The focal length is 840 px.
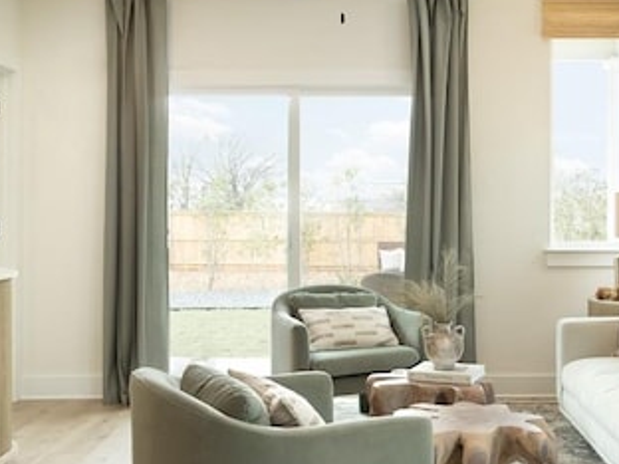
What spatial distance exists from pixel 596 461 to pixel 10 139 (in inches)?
154

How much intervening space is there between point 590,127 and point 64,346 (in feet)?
12.0

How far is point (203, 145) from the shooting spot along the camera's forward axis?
5.45 m

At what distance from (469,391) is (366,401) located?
0.72m

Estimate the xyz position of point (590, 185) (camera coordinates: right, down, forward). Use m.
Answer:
(1.83, -0.30, 5.33)

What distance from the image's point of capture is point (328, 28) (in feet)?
17.5

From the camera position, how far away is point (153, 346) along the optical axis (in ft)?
17.4

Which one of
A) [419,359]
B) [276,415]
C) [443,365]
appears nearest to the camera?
[276,415]

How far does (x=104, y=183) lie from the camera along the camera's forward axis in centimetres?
544

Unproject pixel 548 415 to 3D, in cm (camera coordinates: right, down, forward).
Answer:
(138, 106, 475)

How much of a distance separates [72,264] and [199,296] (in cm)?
82

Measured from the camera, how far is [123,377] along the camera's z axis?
5.28 m

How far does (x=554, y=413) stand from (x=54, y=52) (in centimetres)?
380

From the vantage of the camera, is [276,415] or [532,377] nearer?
[276,415]

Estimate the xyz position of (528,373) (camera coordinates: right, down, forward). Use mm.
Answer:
(1401, 905, 5266)

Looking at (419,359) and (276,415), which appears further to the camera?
(419,359)

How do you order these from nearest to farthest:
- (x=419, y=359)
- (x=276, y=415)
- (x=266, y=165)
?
(x=276, y=415) → (x=419, y=359) → (x=266, y=165)

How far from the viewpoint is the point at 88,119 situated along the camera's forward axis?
17.9 ft

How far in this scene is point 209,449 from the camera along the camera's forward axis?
6.87 feet

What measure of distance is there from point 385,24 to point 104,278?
238cm

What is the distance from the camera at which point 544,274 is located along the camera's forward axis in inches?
207

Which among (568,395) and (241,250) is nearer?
(568,395)

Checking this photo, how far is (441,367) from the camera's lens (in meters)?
3.65
